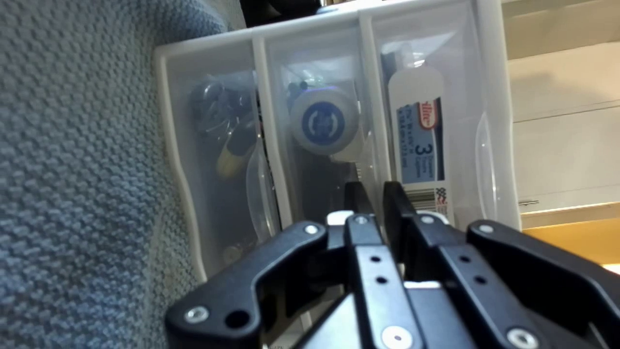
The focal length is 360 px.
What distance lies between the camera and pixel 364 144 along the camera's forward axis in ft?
0.573

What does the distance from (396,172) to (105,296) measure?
132 millimetres

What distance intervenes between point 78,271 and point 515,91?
1.843 m

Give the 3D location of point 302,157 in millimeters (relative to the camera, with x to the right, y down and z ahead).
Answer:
(-5, -9, 183)

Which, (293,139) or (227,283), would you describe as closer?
(227,283)

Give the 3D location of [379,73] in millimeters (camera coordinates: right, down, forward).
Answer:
(32, -49, 169)

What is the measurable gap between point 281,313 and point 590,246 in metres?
3.272

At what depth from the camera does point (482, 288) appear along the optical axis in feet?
0.282

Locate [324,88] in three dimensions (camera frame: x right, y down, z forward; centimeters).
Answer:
(0.6, -4.3, 17.6)

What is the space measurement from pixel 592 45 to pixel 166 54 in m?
1.989

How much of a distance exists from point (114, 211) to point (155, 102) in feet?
0.215

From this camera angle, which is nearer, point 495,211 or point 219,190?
point 495,211

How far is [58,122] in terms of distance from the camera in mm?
118

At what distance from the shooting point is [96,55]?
14.1cm

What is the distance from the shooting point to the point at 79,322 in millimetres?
114

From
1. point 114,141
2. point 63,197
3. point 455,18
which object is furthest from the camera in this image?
point 455,18

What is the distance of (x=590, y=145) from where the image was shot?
4.914ft

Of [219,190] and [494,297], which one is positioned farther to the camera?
[219,190]

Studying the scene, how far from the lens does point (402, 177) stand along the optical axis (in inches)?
6.90

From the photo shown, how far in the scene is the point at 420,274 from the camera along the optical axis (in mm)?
124

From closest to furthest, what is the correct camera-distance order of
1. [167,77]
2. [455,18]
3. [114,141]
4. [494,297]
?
[494,297] < [114,141] < [455,18] < [167,77]

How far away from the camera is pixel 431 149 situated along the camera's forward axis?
6.72 inches
